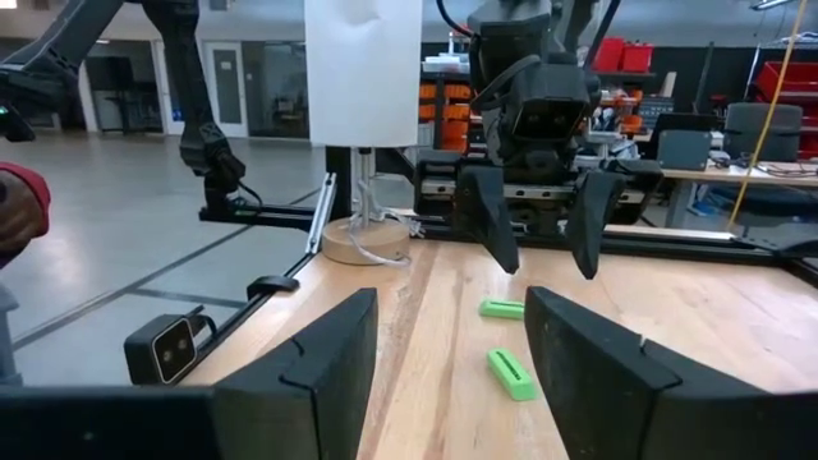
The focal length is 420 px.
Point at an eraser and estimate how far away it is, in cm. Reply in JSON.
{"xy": [506, 368], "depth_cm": 36.8}
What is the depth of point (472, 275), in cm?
58.4
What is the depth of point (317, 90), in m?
0.55
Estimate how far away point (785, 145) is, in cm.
254.8
